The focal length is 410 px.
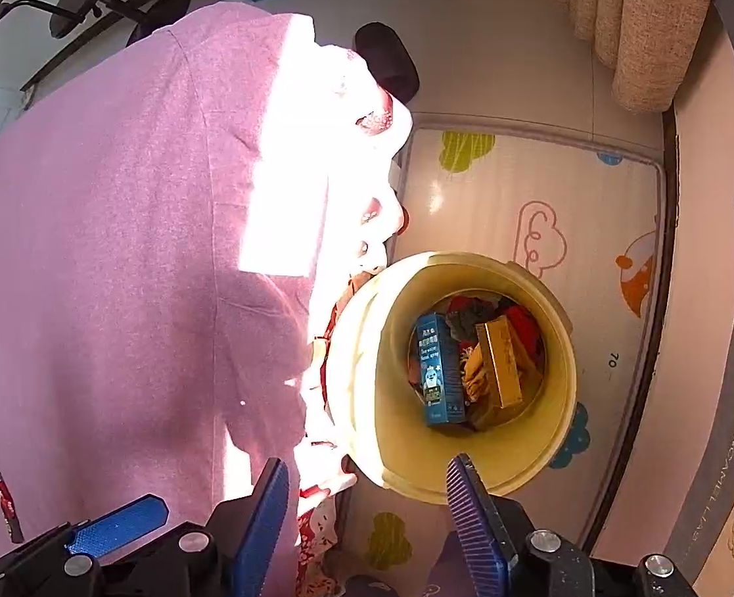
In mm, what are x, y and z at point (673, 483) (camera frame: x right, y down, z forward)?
(332, 180, 304)

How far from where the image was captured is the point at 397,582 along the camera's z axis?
0.704 m

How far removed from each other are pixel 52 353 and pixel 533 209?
713 millimetres

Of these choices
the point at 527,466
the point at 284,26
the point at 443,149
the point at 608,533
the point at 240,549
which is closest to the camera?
the point at 240,549

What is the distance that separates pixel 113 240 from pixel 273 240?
137 millimetres

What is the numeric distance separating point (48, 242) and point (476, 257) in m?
0.449

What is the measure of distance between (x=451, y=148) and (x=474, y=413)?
0.477 metres

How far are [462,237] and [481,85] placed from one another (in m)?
0.318

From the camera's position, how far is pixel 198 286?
29.0cm

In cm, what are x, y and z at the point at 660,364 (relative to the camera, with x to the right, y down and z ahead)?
(44.1, 8.0, 48.3)

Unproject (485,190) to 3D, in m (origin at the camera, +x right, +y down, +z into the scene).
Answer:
(0.208, -0.197, 0.682)

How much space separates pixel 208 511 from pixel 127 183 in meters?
0.295

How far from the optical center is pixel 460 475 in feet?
0.343

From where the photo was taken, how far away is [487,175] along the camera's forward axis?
681 millimetres

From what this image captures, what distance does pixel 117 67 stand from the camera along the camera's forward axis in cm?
31.7

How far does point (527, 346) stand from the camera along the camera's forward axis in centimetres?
59.2

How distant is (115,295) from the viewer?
0.268 meters

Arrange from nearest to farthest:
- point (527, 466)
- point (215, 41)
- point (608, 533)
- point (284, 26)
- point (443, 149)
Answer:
point (215, 41), point (284, 26), point (527, 466), point (608, 533), point (443, 149)

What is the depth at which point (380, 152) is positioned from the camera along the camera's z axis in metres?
0.563

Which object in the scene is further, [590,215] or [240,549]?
[590,215]

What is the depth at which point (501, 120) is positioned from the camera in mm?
676

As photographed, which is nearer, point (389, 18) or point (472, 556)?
point (472, 556)

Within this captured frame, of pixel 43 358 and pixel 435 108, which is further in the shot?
pixel 435 108
